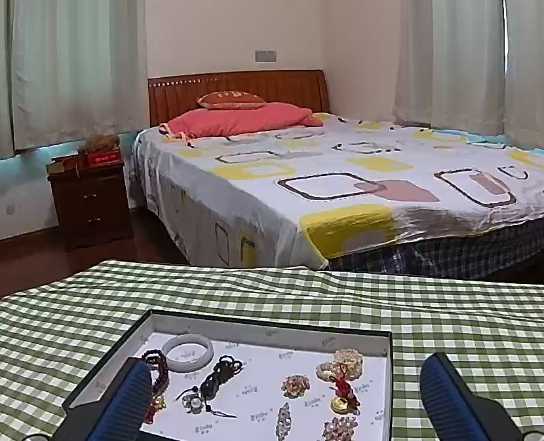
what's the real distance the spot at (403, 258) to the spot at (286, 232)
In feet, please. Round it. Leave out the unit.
1
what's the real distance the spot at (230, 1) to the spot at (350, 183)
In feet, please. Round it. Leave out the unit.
7
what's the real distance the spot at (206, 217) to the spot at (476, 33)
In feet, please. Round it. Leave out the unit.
5
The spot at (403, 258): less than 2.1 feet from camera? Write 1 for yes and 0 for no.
0
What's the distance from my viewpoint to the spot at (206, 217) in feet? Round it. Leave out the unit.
4
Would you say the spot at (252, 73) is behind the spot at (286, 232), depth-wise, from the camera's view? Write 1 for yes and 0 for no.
1
